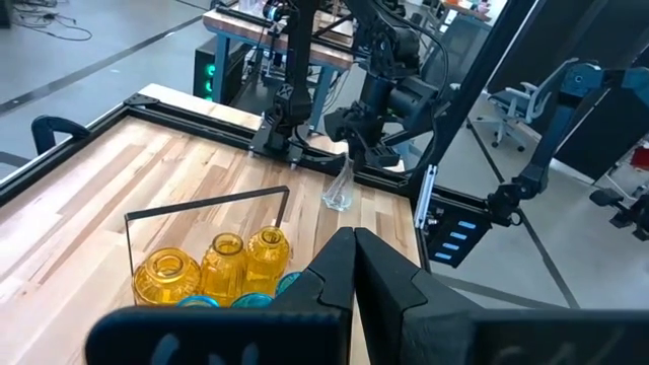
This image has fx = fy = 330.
camera proximity the spot at (340, 274) vs the spot at (412, 199):
The spot at (340, 274).
the spot at (506, 261) depth from viewpoint:
7.4ft.
sensor-to-spot at (67, 94) distance:
7.4ft.
greater camera distance (the spot at (604, 155), the spot at (20, 97)):
The spot at (604, 155).
the spot at (360, 332) depth from viewpoint:
1.7ft.
